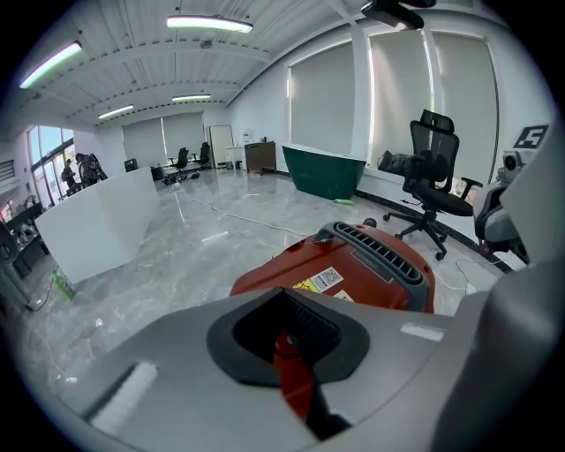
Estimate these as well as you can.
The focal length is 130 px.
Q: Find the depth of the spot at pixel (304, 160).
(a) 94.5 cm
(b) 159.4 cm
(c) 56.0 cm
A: (b) 159.4 cm
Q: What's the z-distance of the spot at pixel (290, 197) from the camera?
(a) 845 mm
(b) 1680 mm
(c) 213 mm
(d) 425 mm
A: (b) 1680 mm
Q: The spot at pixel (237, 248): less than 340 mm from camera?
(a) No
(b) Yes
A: (a) No
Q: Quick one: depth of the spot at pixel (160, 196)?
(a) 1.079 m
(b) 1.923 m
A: (b) 1.923 m
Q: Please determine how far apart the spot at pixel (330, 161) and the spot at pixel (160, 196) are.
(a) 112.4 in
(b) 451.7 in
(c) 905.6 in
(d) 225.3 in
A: (a) 112.4 in
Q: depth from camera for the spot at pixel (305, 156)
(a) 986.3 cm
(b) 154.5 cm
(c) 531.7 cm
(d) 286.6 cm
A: (b) 154.5 cm
